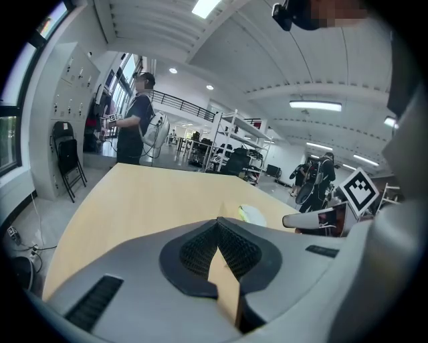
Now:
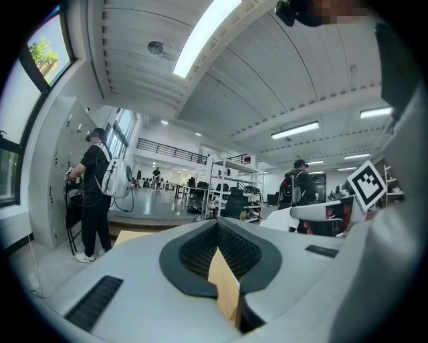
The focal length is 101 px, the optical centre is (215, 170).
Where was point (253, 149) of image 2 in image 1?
[267, 113]
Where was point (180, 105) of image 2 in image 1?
[195, 49]
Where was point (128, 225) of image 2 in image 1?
hidden
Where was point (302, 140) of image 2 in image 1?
[319, 119]
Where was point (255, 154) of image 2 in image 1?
[267, 119]
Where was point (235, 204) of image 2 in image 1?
[236, 163]
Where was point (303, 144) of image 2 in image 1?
[318, 124]
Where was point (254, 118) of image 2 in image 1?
[275, 79]
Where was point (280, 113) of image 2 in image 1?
[305, 81]
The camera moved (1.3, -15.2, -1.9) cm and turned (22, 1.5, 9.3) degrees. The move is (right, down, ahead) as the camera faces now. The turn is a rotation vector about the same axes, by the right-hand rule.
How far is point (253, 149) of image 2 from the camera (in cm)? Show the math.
In image 1: (267, 113)
Lens distortion: too large to triangulate
Depth ≈ 389.7 cm
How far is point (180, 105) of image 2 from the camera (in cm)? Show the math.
In image 1: (195, 49)
Lens distortion: too large to triangulate
Depth ≈ 183.0 cm
